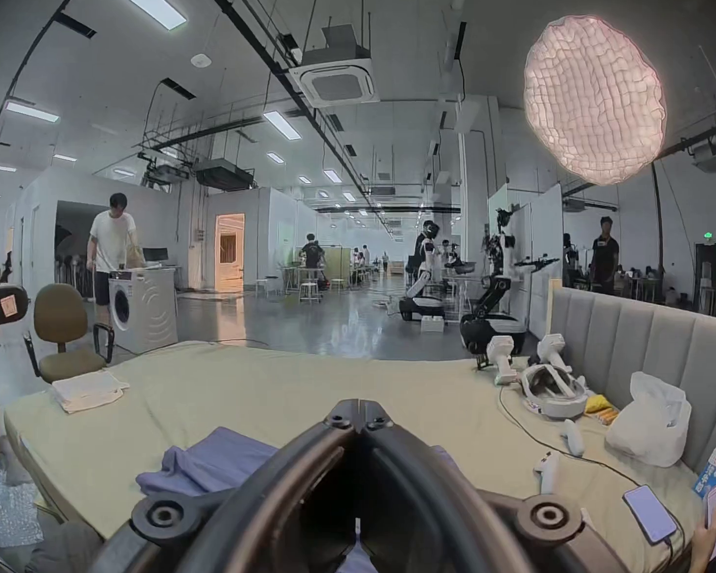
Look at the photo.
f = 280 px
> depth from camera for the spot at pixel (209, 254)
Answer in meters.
7.273
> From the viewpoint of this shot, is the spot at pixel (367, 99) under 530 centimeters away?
yes
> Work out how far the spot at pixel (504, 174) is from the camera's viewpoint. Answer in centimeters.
549.8
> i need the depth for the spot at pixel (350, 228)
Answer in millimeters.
7883
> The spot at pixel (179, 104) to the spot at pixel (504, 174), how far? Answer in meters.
8.359
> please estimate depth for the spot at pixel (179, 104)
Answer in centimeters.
526.2
